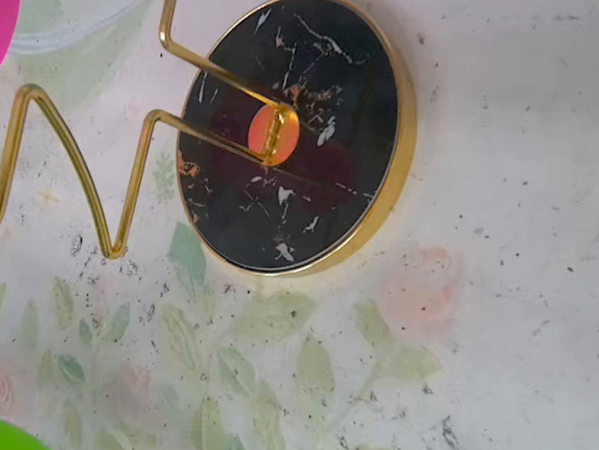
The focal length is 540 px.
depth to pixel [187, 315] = 37 cm
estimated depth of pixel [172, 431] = 36 cm
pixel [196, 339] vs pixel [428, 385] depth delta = 8 cm
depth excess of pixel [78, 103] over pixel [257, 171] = 13 cm
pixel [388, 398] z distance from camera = 29 cm
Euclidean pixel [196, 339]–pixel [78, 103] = 23 cm
